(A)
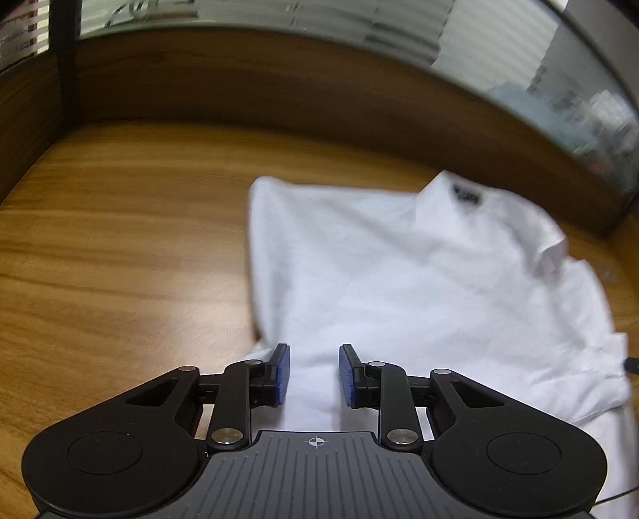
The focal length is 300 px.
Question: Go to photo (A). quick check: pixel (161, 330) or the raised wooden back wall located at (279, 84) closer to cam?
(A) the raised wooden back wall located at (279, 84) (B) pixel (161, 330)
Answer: B

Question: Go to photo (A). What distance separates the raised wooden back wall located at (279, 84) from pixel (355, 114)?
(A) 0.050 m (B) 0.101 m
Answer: B

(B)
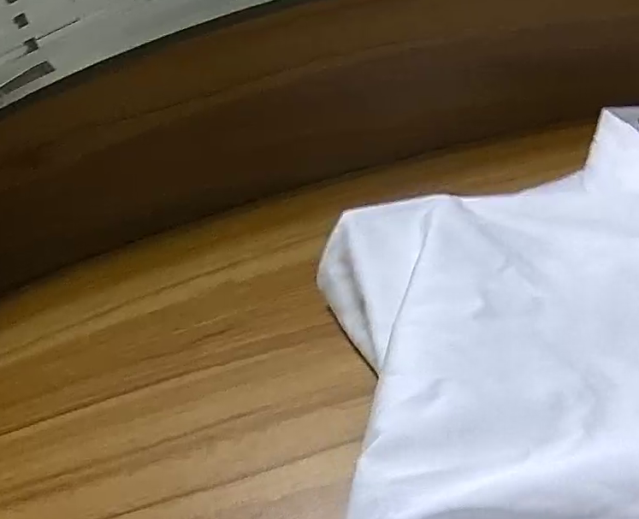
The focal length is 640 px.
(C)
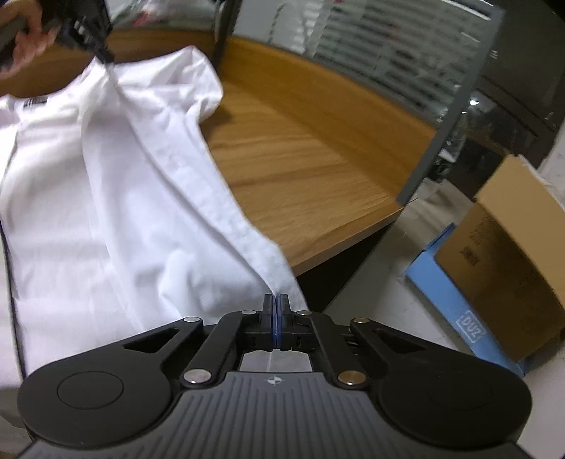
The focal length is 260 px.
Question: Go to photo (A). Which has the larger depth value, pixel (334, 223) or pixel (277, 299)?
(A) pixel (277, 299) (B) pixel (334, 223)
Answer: B

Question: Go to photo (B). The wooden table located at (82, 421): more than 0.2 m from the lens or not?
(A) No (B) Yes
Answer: B

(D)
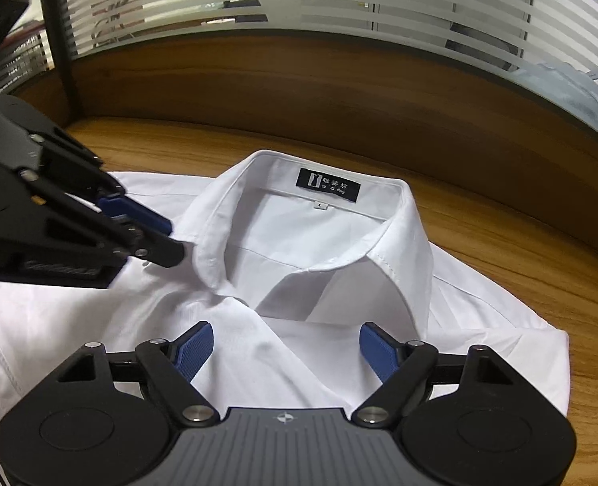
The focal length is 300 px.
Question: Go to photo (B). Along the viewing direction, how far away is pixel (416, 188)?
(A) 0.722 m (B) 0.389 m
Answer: B

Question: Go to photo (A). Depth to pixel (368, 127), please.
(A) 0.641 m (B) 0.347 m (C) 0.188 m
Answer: B

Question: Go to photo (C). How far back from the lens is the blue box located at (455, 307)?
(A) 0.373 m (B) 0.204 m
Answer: A

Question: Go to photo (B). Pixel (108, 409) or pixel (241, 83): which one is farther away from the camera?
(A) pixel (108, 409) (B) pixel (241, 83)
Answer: B

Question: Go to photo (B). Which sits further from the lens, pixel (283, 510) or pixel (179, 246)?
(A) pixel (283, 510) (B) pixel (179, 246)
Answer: B

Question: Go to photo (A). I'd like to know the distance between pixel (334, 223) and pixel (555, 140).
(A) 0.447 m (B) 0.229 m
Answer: A

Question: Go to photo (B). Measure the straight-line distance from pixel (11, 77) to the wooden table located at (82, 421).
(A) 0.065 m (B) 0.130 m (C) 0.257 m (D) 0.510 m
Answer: C

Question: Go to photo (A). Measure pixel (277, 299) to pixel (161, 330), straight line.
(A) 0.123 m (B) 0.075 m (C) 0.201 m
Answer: B

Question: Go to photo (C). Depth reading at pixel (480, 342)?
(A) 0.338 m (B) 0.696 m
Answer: A

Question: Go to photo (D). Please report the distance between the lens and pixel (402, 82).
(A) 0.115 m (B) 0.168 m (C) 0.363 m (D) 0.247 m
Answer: D

